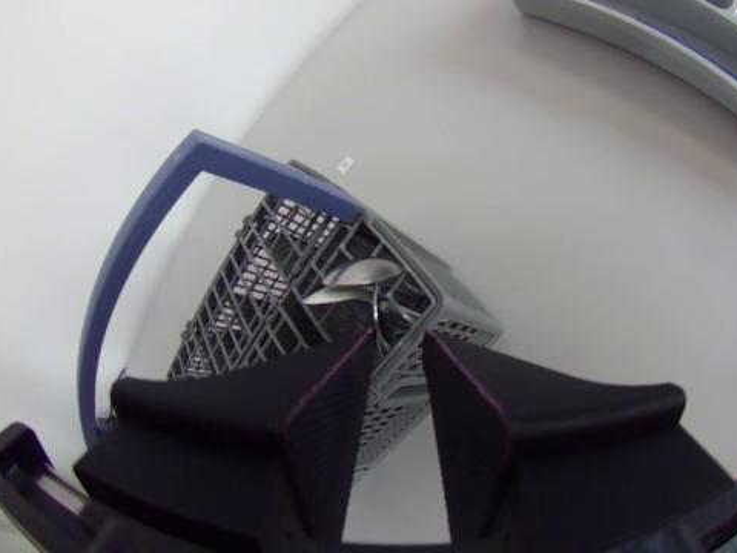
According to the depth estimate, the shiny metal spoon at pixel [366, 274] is 15.2 cm from the camera.
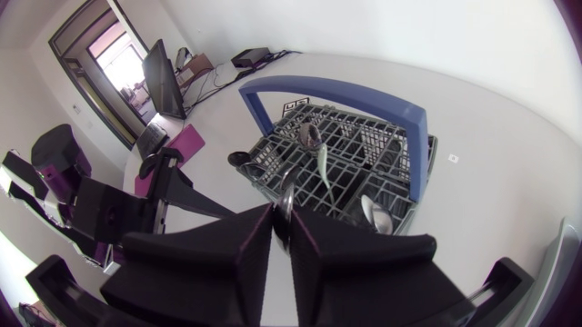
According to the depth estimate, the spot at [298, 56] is 80.5 cm from the camera.
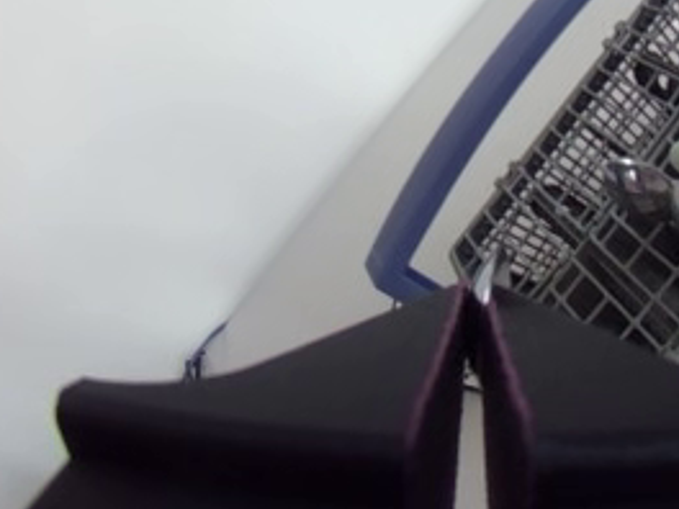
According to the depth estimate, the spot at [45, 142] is 66.5 cm from the camera.
